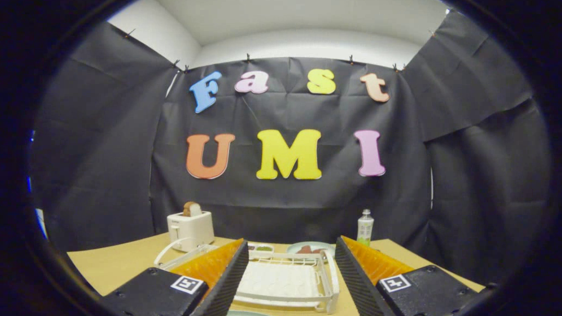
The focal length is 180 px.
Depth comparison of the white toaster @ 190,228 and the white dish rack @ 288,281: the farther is the white toaster.
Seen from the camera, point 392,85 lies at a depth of 1012 millimeters.
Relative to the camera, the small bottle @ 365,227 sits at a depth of 538 millimeters.
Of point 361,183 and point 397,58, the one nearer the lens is point 361,183.
